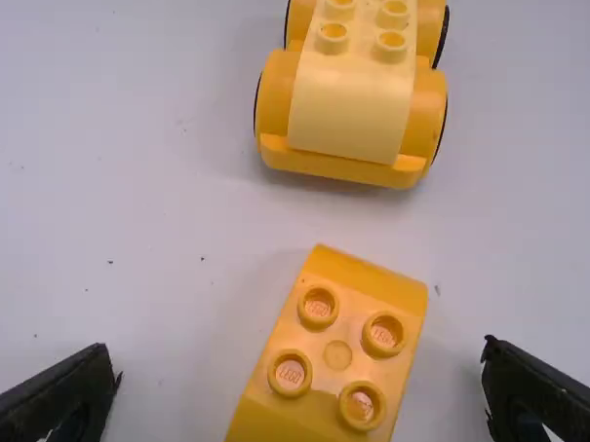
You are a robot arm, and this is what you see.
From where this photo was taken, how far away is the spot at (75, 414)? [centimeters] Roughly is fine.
about 8 cm

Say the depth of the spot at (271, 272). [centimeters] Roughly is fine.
about 12 cm

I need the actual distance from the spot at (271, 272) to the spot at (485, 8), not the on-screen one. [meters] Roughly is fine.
about 0.17 m

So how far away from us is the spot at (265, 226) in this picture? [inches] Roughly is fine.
about 5 in

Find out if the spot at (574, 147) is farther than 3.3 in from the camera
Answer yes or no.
yes

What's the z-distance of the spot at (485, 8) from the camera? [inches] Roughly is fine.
about 7 in

